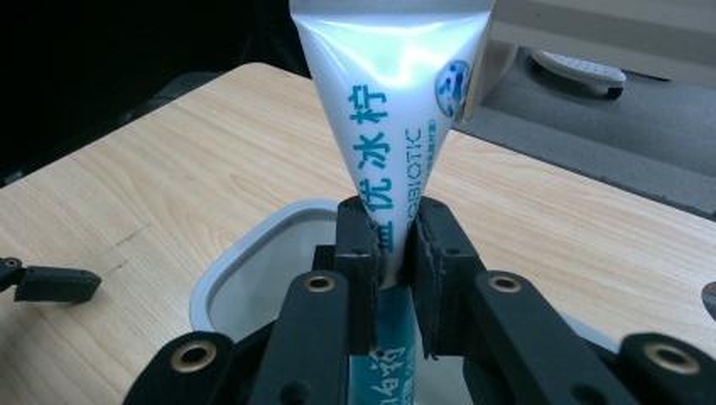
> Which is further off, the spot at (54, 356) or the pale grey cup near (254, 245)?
the spot at (54, 356)
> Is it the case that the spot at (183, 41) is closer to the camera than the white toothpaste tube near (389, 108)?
no
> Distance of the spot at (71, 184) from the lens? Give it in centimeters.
33.4 cm
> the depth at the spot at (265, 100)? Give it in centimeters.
43.2 cm
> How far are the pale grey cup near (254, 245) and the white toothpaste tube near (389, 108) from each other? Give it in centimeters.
9.4 cm
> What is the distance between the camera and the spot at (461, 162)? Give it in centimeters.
35.2 cm
